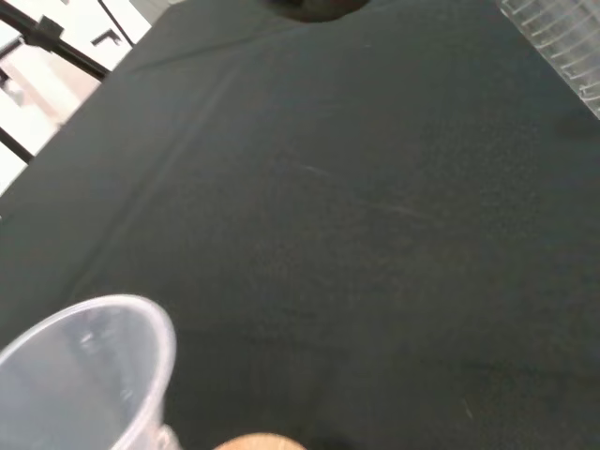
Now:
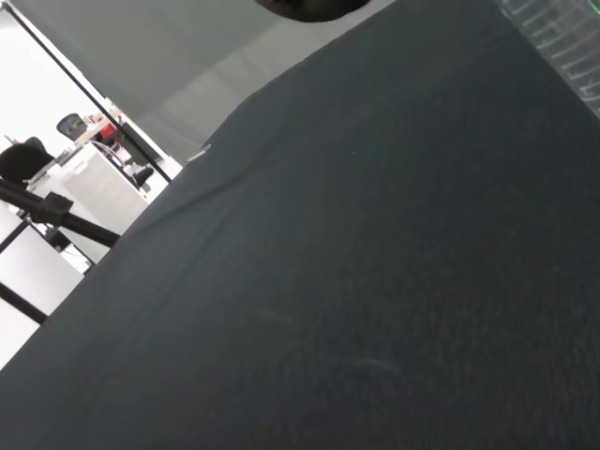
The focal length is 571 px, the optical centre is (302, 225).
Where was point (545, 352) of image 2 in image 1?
[514, 213]
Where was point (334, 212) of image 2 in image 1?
[355, 95]
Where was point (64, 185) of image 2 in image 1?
out of view
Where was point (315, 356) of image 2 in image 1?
[354, 201]
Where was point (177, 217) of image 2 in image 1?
[180, 64]
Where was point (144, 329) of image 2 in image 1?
[181, 164]
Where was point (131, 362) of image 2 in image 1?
[178, 189]
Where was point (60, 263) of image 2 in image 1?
out of view
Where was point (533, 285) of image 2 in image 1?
[511, 174]
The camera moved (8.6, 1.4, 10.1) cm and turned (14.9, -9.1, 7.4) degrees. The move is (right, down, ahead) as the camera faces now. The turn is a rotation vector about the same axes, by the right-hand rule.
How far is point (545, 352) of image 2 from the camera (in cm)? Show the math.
Same point in image 1: (514, 213)
Lens distortion: small
With the camera's turn undone = (514, 213) rotated by (-14.9, 9.1, -7.4) degrees = (638, 332)
Parallax in x = 638 - 545 = 93 px
Pixels from centre = 638 - 302 = 336 px
Depth = (focal length * move right - pixels from centre * move ahead) / parallax = (571 * 8.6 - 336 * 10.1) / 93 = (4910.6 - 3393.6) / 93 = 1517 / 93 = 16.3 cm
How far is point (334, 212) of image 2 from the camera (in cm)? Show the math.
Same point in image 1: (355, 95)
Lens distortion: small
With the camera's turn undone = (355, 95) rotated by (-14.9, 9.1, -7.4) degrees = (438, 233)
Parallax in x = 438 - 334 = 104 px
Pixels from centre = 438 - 302 = 136 px
Depth = (focal length * move right - pixels from centre * move ahead) / parallax = (571 * 8.6 - 136 * 10.1) / 104 = (4910.6 - 1373.6) / 104 = 3537 / 104 = 34.0 cm
